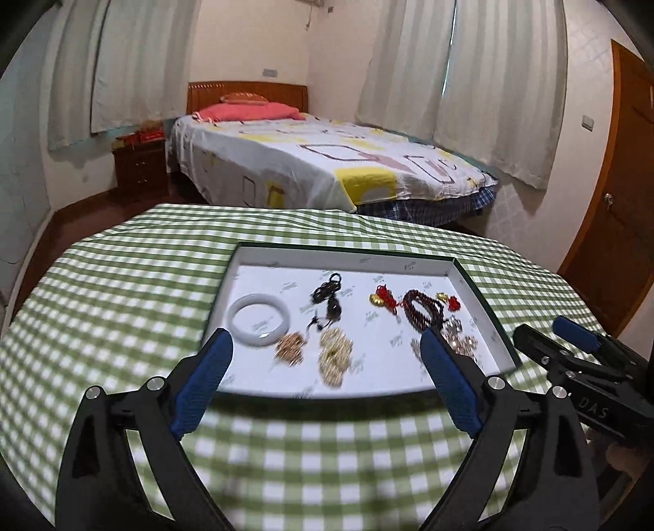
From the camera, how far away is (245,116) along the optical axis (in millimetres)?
1651

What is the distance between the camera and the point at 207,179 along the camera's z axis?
3.822ft

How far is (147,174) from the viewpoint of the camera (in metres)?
1.52

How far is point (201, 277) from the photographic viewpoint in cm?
30.5

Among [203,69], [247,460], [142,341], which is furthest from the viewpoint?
[203,69]

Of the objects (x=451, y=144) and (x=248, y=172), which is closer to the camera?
(x=248, y=172)

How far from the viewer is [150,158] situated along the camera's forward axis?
4.816 ft

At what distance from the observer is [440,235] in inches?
21.89

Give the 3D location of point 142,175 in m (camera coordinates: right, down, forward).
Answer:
(-1.444, -0.689, 1.485)

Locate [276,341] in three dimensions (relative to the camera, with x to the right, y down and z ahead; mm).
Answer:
(-51, 79, 244)

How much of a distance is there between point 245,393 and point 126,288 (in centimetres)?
24.2

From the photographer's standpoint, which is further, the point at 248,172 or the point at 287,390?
the point at 248,172

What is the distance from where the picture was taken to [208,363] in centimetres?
8.8

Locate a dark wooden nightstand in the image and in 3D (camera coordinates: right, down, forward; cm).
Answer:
(141, 172), at (-144.3, -71.1, 146.7)

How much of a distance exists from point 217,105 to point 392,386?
2.28 meters

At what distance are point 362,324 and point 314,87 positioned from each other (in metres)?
2.87

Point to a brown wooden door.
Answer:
(613, 228)

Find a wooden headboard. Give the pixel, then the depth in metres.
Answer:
(286, 94), 2.258 metres

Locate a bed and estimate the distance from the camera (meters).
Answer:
[327,172], 0.553 meters

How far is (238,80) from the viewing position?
187.8 centimetres

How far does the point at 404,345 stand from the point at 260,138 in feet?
2.81
